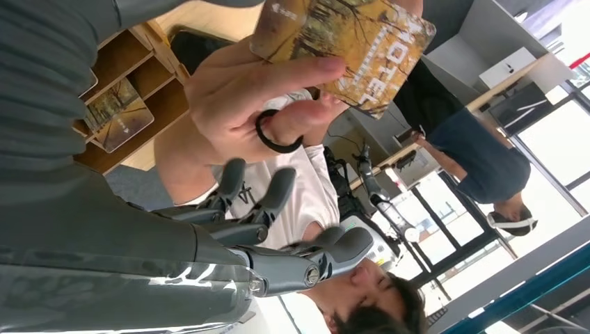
Along the camera's viewing axis, the spot at pixel (478,151) is 5.7 feet out.
Along the camera's viewing axis, the spot at pixel (437,106) is 5.9 feet out.
Along the camera's viewing axis, the spot at pixel (422,88) is 6.1 feet out.
Along the camera's viewing axis, the spot at pixel (350,296) is 1.9 feet out.
Along the camera's viewing axis, the spot at pixel (356,300) is 1.9 feet out.
